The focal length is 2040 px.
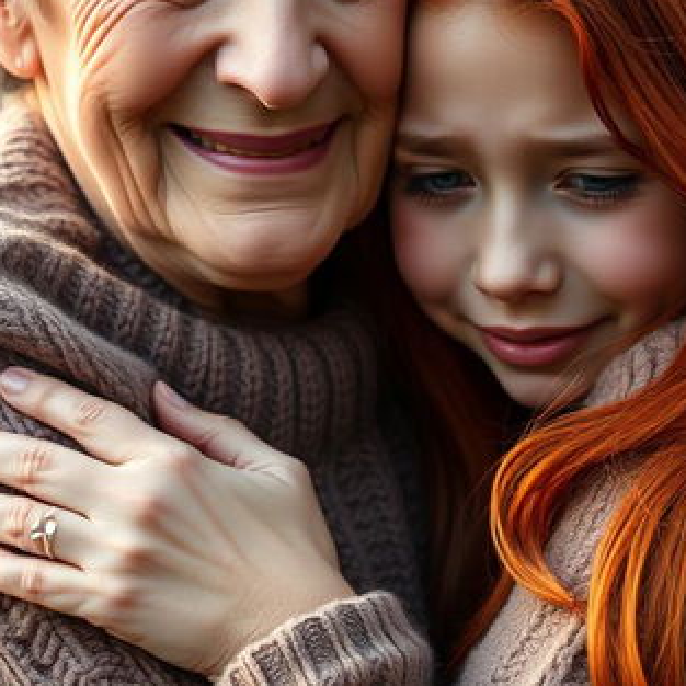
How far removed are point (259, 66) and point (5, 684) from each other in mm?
759

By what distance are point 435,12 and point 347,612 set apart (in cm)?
75

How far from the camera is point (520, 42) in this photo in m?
2.43

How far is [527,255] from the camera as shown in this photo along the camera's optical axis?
8.16 feet

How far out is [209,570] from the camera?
7.65 ft

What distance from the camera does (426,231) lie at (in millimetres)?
2596

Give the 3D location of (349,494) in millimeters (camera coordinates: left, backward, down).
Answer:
(-9, -2737, 201)

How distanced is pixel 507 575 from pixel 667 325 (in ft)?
1.21

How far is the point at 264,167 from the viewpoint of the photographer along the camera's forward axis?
250cm

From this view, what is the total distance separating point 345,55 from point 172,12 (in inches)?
8.6

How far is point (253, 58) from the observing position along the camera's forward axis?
2.40m

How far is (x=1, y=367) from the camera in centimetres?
239

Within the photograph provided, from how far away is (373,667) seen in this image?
7.51ft

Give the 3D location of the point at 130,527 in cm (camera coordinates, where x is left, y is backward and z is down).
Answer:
(24, -233, 21)

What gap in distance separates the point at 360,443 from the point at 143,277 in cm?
38

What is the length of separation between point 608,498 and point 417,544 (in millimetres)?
450

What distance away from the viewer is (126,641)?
7.63ft

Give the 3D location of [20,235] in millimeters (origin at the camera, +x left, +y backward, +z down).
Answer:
(384, -2449, -128)
